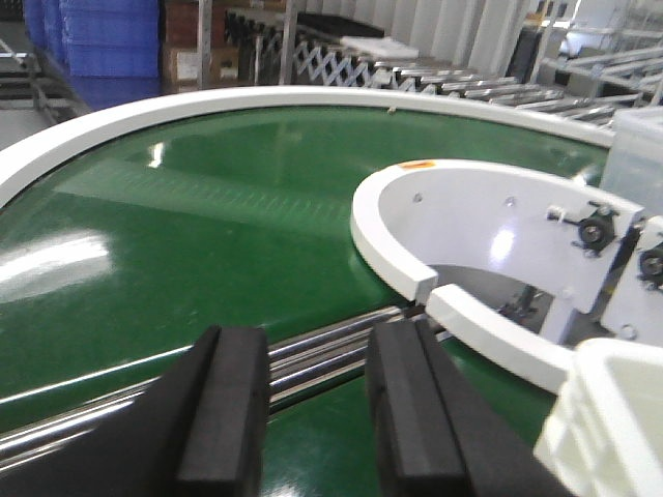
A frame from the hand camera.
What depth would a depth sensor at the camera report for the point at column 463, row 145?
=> around 133.1 cm
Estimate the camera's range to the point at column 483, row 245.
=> around 101.1 cm
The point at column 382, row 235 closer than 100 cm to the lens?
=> yes
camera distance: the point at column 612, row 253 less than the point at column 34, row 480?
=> no
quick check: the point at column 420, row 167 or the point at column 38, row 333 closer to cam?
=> the point at column 38, row 333
